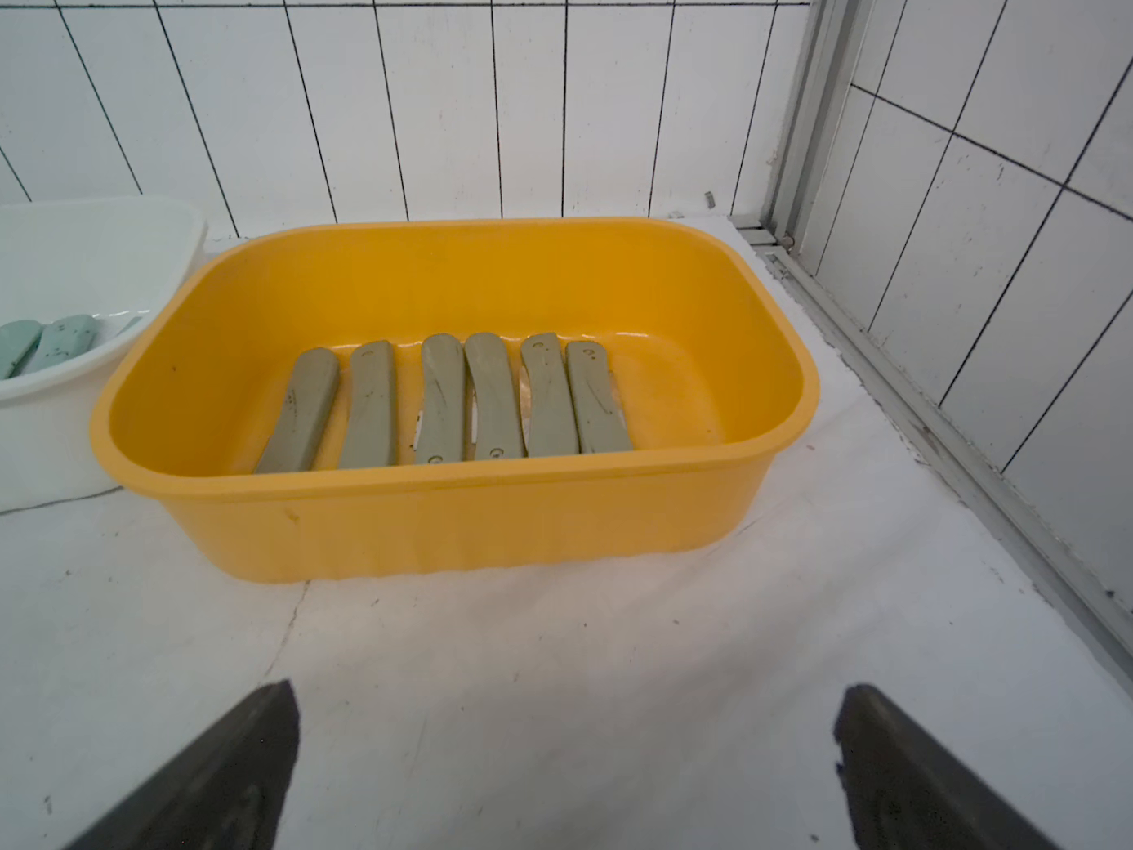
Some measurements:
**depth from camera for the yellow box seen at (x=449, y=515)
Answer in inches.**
~6.9 inches

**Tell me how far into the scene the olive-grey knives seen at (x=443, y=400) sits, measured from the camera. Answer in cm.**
~25.6 centimeters

